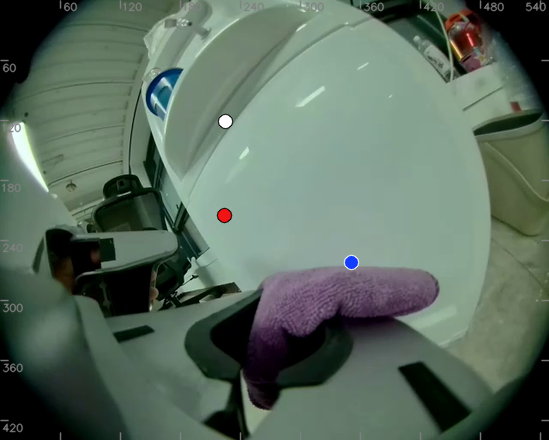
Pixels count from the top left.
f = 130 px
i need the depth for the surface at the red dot around 13.1 cm
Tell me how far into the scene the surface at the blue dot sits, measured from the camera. around 8.6 cm
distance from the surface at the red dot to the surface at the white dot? around 8.9 cm
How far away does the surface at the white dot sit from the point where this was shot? around 9.0 cm
